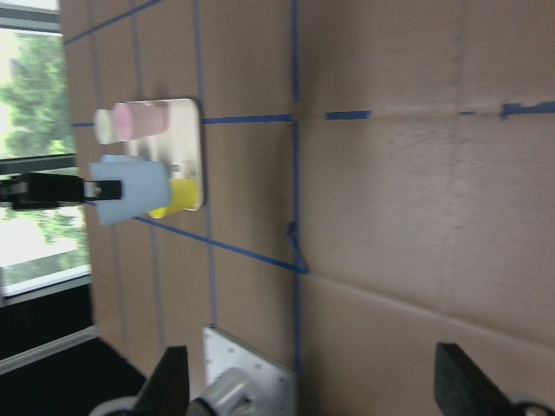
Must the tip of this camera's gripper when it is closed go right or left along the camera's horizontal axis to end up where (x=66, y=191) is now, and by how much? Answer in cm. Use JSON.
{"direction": "left", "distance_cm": 22.4}

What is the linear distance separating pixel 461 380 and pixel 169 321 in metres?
0.985

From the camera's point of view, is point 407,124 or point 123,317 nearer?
point 407,124

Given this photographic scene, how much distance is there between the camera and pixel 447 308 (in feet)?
1.565

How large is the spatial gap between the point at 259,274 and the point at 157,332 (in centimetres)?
51.8

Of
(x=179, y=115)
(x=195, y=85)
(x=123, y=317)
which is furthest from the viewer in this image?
(x=123, y=317)

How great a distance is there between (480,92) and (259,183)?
14.48 inches

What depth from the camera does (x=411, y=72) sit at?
454mm

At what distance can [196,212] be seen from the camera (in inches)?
32.72

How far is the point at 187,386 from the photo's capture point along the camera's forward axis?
0.147m

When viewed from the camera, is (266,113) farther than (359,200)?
Yes

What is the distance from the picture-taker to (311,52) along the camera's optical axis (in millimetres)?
548

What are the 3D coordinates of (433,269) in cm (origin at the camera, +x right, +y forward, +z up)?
(18.0, 48.0, -7.6)

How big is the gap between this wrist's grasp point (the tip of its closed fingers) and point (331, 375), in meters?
0.528

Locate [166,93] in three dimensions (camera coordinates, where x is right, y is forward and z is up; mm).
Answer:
(-241, 830, 233)

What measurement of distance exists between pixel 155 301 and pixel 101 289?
0.406 m

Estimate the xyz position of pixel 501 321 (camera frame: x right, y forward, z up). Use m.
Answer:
(0.239, 0.435, -0.127)

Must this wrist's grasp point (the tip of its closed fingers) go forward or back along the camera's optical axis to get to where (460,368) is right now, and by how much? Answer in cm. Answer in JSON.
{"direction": "back", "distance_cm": 3.5}

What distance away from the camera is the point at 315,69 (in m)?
0.549

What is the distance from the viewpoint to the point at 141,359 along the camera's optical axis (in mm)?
1195

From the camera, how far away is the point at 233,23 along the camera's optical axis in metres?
0.647

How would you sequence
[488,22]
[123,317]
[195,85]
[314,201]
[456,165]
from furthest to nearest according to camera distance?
[123,317], [195,85], [314,201], [456,165], [488,22]

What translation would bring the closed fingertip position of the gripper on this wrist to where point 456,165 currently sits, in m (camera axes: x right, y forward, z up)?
(0.179, 0.278, 0.103)

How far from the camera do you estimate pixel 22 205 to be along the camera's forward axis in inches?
14.83

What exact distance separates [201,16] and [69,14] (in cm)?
63.6

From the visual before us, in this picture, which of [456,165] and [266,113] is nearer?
[456,165]

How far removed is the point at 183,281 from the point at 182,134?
339 mm
